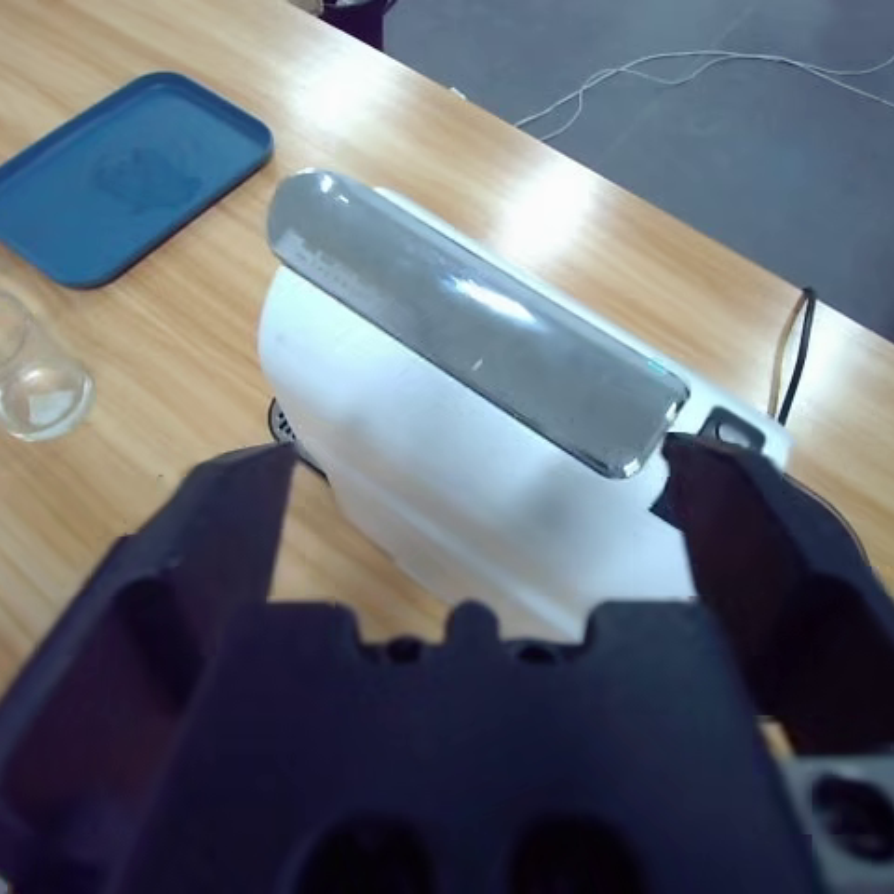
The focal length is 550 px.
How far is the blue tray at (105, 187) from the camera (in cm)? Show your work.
True size ≈ 23.4 cm
Edges: (15, 249), (232, 105)
Apparent size = √((232 - 15)² + (249 - 105)²) = 260 px
Depth = focal length × true size / apparent size = 550 × 23.4 / 260 = 49.5 cm
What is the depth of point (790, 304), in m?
0.495
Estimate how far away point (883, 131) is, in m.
1.769
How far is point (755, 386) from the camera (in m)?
0.461
